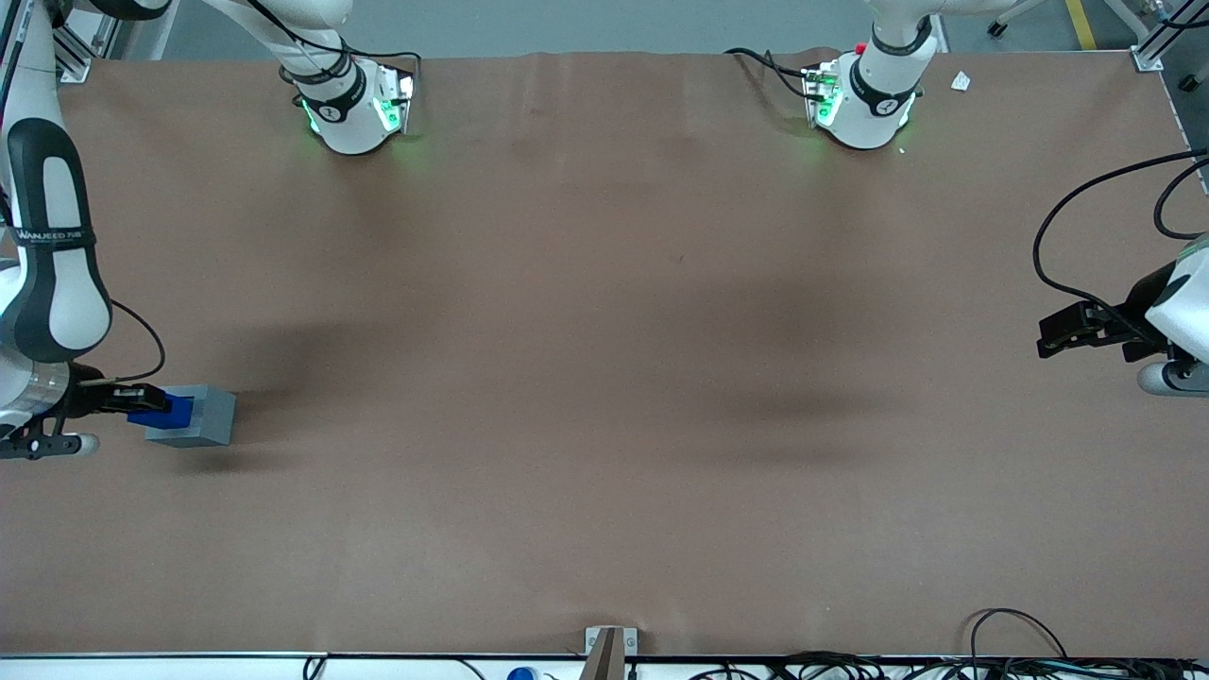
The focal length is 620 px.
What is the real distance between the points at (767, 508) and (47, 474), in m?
1.224
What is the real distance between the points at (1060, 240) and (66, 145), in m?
1.546
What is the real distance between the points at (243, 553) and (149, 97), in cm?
102.3
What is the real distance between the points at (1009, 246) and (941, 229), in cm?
12.9
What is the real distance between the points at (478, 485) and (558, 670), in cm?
31.4
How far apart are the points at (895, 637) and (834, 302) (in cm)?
56.3
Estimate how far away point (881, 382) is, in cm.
110.0
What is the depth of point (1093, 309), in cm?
58.9
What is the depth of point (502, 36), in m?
2.467
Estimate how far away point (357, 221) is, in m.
1.246
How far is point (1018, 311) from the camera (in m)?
1.146
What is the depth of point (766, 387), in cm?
110.0
